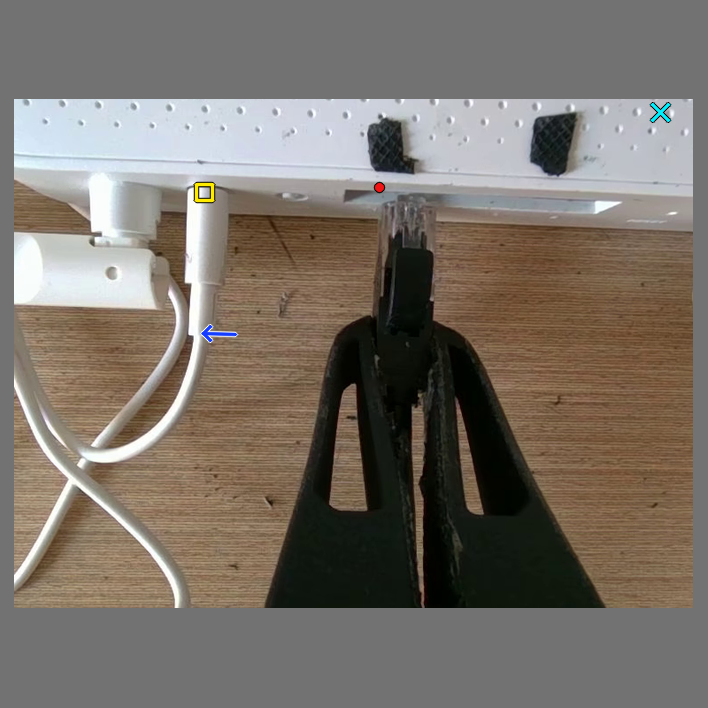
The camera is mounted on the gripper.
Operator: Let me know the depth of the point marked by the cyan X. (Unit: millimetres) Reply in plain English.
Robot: 110 millimetres, roughly.
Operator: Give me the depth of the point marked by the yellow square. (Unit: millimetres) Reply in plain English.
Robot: Approximately 117 millimetres.
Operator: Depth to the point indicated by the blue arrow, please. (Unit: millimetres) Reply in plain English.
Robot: Maybe 121 millimetres.
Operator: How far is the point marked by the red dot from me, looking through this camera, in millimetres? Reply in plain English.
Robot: About 114 millimetres.
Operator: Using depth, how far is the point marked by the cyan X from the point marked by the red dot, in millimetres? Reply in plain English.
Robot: ~55 millimetres
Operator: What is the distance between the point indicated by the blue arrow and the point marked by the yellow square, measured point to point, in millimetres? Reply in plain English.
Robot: approx 28 millimetres
